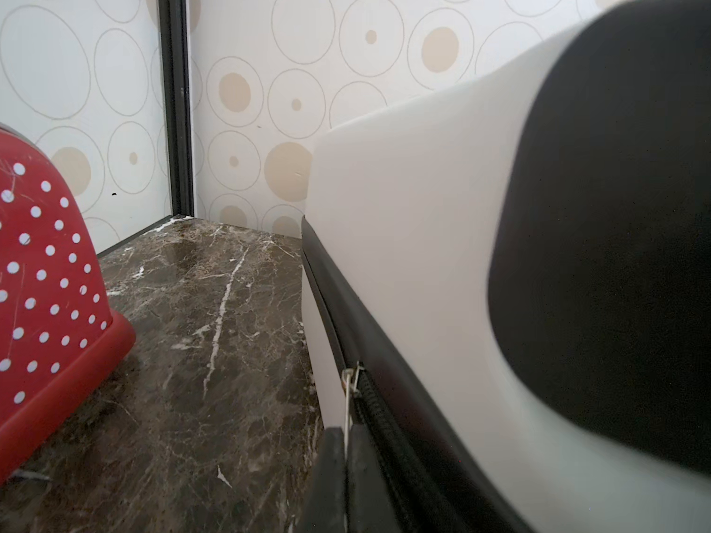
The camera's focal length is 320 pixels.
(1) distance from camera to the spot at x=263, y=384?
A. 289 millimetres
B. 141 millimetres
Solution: A
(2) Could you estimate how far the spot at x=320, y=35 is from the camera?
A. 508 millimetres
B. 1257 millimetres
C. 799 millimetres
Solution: A
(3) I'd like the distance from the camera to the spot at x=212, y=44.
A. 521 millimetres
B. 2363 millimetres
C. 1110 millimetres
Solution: A
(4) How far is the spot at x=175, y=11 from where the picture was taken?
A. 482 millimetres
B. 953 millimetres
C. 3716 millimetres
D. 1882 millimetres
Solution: A
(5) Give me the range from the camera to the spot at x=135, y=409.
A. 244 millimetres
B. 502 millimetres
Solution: A
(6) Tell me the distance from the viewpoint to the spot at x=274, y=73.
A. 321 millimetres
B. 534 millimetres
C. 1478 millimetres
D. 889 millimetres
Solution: B
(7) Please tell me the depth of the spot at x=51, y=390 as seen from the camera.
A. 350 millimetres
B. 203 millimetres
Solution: B
